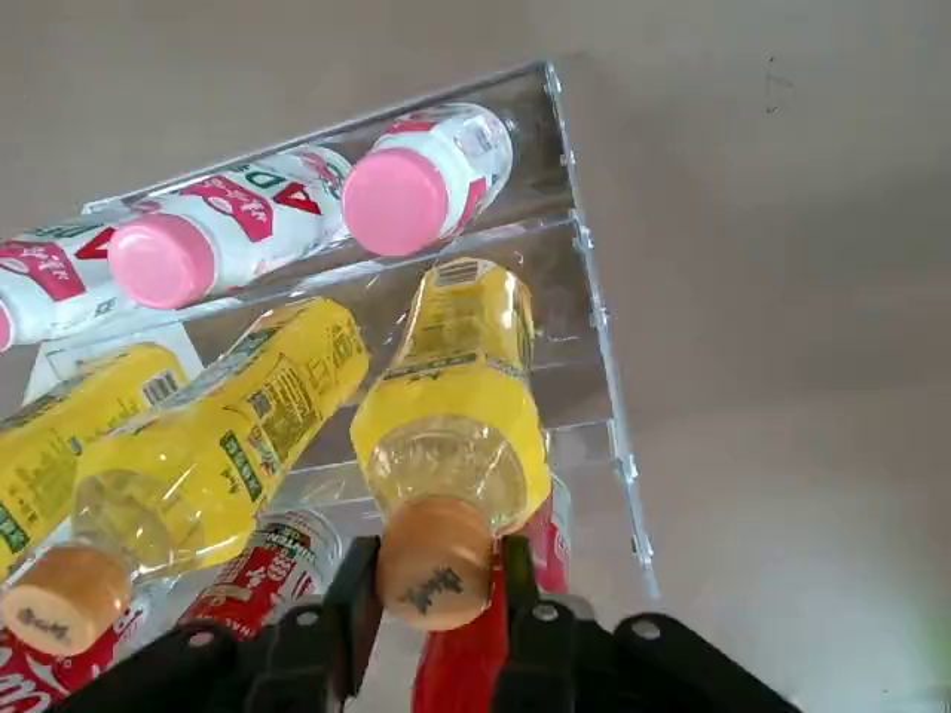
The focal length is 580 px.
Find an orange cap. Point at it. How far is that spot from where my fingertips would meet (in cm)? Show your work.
Where the fingertips would meet: at (445, 560), depth ≈ 15.6 cm
Orange cap: at (75, 593), depth ≈ 16.8 cm
Ahead = object depth − fingertip depth = 16.8 − 15.6 = 1.2 cm
Right of the fingertips ≈ -11.0 cm
Down from the fingertips ≈ 1.5 cm
Straight-line distance = √(ahead² + right² + down²) = √(1.2² + (-11.0)² + 1.5²) = 11.2 cm
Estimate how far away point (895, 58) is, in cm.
34.0
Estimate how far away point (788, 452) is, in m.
0.456
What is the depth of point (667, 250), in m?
0.404
